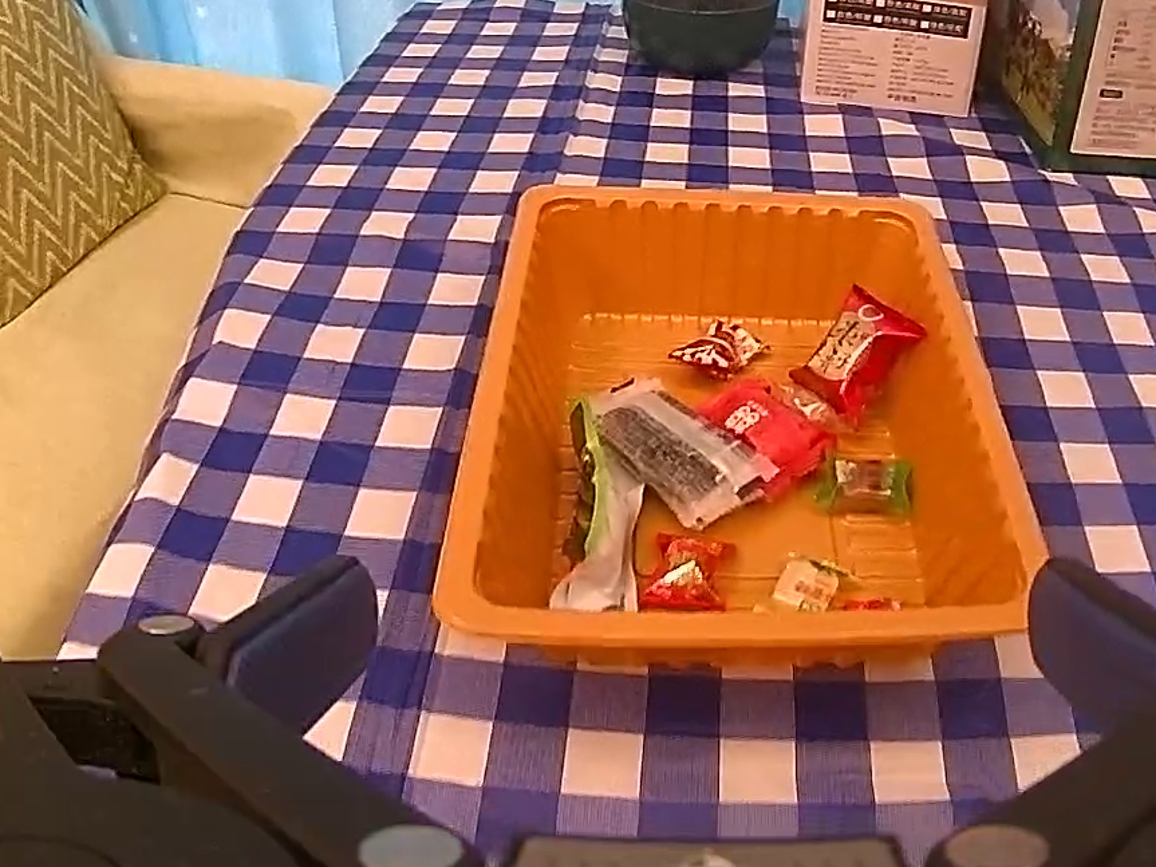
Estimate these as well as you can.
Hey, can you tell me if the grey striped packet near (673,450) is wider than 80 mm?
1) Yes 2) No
2

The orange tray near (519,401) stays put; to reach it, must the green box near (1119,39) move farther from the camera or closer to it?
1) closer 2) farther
1

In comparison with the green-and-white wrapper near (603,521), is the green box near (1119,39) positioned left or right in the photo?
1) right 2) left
1

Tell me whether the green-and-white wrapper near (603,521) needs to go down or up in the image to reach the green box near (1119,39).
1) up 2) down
1

